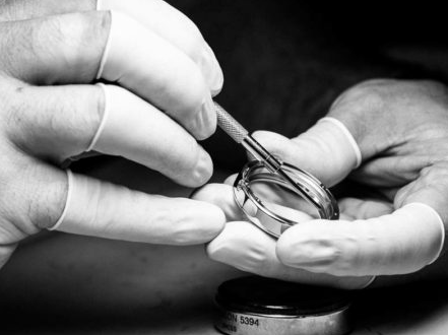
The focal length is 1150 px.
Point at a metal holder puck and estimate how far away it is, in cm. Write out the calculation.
Position in the image: (280, 311)
Edges: (216, 306), (348, 316)
Size in pixels = √((348 − 216)² + (316 − 306)²) = 132 px
Physical size ≈ 5.1 cm
Depth = focal length × physical size ÷ size in pixels = 1150 × 5.1 ÷ 132 = 44.4 cm
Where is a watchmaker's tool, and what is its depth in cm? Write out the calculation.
Position in the image: (274, 186)
Edges: (215, 106), (334, 219)
Size in pixels = √((334 − 215)² + (219 − 106)²) = 164 px
Physical size ≈ 6.4 cm
Depth = focal length × physical size ÷ size in pixels = 1150 × 6.4 ÷ 164 = 44.9 cm
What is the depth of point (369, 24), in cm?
65.1
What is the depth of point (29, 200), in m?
0.414
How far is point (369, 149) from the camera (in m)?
0.501
